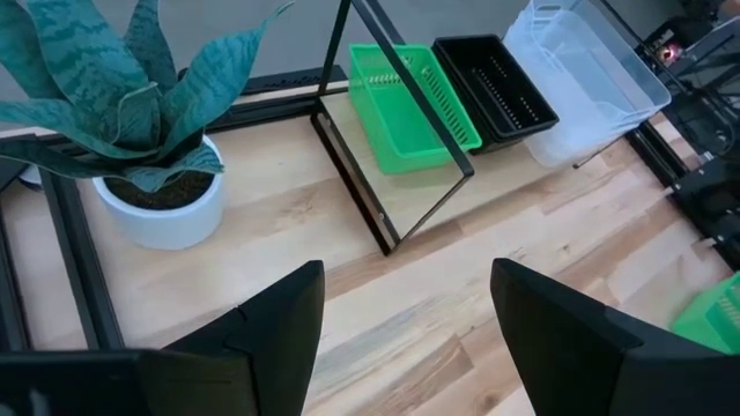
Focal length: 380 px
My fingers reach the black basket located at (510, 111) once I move 169 mm to the right, 11 mm up and 413 mm forward.
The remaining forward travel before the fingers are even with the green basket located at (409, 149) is 313 mm.
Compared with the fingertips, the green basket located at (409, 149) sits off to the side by 28 mm to the right.
